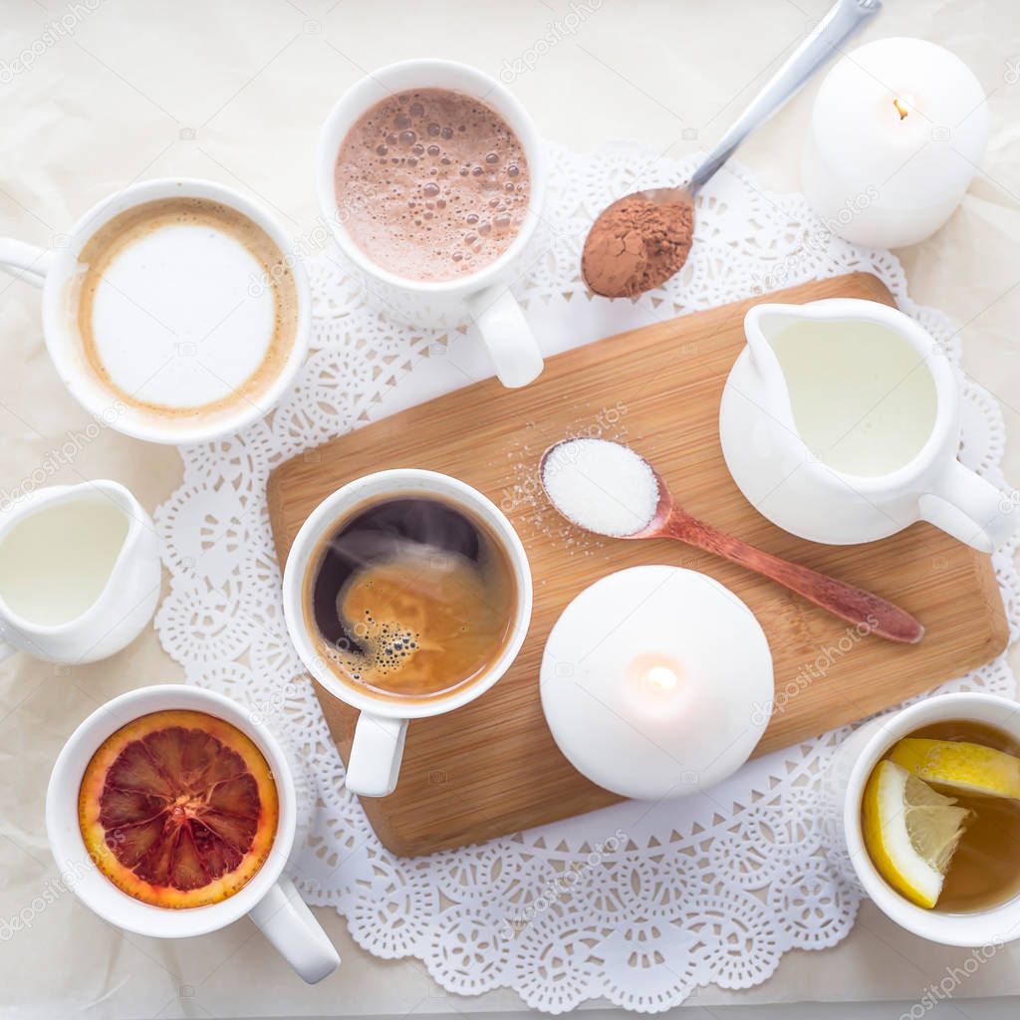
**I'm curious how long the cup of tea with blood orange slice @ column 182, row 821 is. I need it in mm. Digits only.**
114

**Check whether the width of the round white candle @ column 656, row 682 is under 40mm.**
No.

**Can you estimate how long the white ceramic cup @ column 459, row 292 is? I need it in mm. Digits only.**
109

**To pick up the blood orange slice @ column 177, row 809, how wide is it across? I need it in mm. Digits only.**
65

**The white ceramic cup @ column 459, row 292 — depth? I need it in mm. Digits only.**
505

